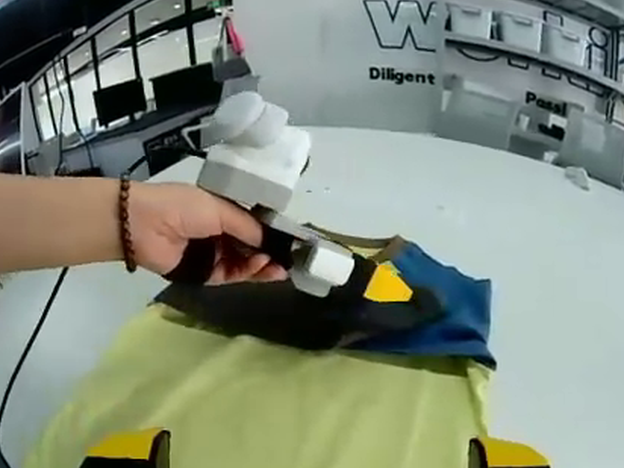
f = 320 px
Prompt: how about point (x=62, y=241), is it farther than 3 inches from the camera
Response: yes

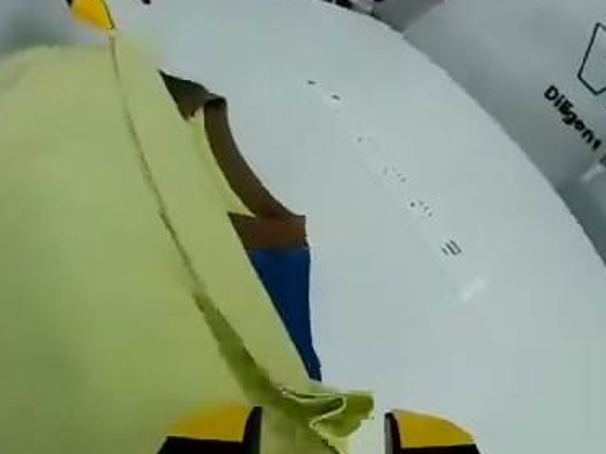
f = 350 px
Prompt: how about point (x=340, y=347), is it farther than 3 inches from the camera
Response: yes

